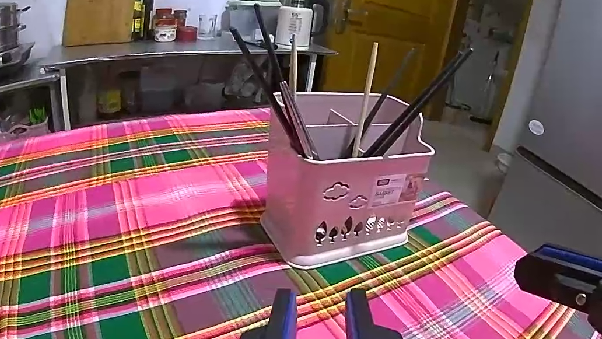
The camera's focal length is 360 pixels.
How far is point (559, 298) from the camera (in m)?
0.133
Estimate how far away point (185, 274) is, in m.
0.300
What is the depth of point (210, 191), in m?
0.415
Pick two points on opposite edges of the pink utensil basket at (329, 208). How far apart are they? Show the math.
Real span ≈ 18.0 cm
Edge pixels: (341, 261), (356, 93)
Apparent span = sqrt((356 - 341)^2 + (261 - 93)^2) = 169 px
